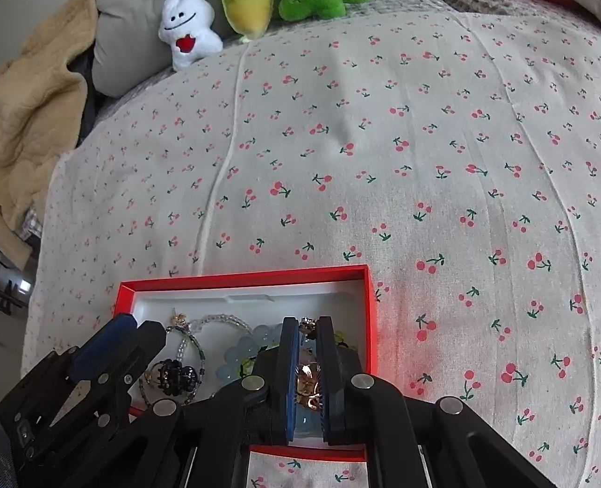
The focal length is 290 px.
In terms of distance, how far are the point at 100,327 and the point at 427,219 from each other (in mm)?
329

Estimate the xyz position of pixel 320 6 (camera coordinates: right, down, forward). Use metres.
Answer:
(0.030, -0.415, 0.373)

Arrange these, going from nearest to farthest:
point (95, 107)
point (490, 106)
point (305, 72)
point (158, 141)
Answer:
point (490, 106), point (305, 72), point (158, 141), point (95, 107)

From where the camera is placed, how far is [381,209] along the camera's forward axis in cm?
19.7

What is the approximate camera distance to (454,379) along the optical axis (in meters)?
0.135

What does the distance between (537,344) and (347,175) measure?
0.598ft

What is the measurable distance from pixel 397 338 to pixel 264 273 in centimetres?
9.0

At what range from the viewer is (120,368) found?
0.366ft

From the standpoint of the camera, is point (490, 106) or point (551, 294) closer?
point (551, 294)

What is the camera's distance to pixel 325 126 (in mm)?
256

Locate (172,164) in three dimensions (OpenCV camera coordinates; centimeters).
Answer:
(-16.2, -10.2, 33.0)

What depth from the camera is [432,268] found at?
0.564 feet

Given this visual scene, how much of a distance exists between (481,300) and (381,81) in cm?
22.7

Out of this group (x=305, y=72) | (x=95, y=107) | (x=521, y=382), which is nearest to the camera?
(x=521, y=382)

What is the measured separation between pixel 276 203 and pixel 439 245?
0.424 feet

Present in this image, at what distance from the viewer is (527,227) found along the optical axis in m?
0.153

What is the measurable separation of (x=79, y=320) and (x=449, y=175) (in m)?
0.421

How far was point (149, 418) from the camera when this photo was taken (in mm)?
54

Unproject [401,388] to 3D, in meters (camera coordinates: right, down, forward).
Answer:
(0.059, 0.085, 0.147)

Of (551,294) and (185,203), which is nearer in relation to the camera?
(551,294)

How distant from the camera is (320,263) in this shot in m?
0.202

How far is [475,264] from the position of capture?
0.162 m

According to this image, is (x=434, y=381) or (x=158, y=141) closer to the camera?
(x=434, y=381)
